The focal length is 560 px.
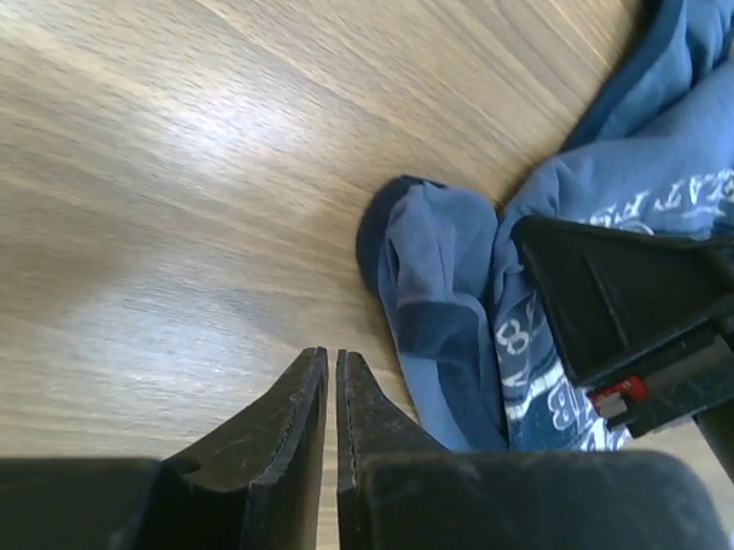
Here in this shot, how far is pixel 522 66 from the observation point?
0.799 ft

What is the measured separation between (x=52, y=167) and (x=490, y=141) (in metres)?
0.171

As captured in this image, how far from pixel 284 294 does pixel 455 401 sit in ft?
0.319

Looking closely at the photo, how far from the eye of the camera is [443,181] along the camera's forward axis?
0.773 feet

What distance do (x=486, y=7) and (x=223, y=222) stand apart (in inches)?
5.30

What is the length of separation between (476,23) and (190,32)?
0.377ft

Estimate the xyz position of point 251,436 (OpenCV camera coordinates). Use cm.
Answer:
(-1.8, 2.5, 8.6)

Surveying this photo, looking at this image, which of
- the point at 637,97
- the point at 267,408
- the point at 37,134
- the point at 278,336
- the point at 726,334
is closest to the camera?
the point at 267,408

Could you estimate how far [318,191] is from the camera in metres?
0.202

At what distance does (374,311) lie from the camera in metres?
0.233

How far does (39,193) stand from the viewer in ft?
0.496

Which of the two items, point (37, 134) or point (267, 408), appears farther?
point (37, 134)

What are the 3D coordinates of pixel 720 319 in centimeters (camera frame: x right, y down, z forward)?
(10.9, 1.4, 17.3)

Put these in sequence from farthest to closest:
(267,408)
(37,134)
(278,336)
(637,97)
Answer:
1. (637,97)
2. (278,336)
3. (37,134)
4. (267,408)

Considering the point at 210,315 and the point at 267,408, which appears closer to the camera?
the point at 267,408

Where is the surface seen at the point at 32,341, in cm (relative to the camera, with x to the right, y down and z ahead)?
(-9.8, 1.9, 15.9)

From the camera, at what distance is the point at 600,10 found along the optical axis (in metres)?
0.262

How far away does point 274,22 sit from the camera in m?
0.176

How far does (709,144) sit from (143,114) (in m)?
0.267

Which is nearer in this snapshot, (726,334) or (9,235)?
(9,235)

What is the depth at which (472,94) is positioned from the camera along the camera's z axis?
232mm

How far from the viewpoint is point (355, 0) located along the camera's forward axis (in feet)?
0.624

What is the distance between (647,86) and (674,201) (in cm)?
6.1
